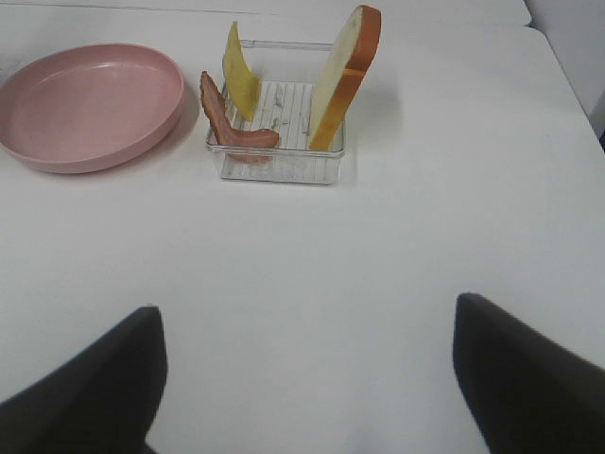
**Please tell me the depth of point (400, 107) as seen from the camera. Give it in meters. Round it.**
0.56 m

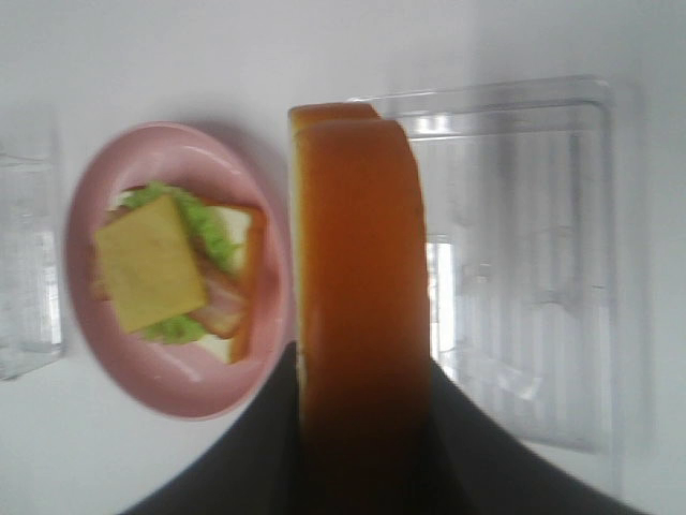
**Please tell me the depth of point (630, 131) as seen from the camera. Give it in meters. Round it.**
0.27 m

